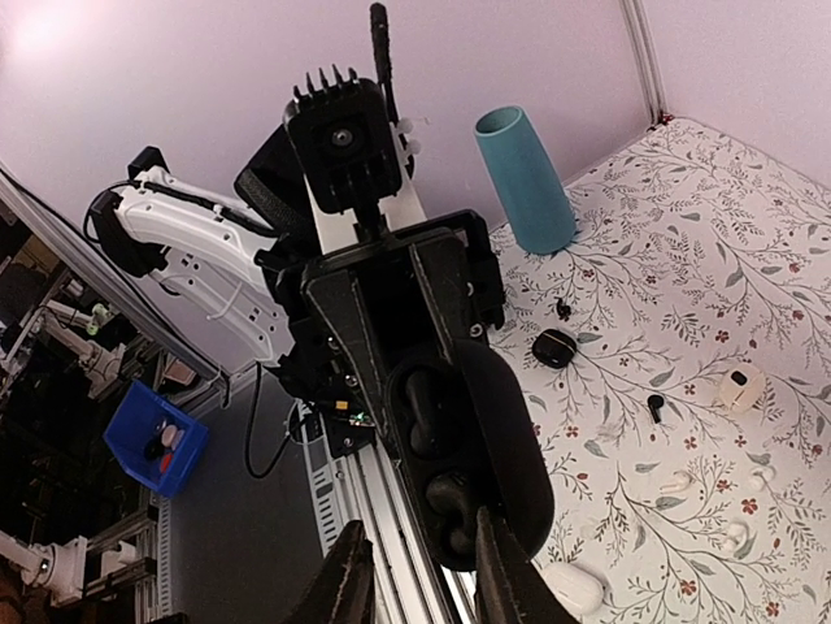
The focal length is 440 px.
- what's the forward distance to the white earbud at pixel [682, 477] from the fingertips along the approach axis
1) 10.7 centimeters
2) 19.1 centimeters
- 2) 19.1 centimeters
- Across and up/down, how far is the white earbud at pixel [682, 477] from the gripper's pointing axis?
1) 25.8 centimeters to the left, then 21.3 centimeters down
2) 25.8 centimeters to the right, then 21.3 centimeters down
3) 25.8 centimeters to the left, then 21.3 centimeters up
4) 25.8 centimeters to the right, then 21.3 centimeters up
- 2) 25.8 centimeters to the right, then 21.3 centimeters down
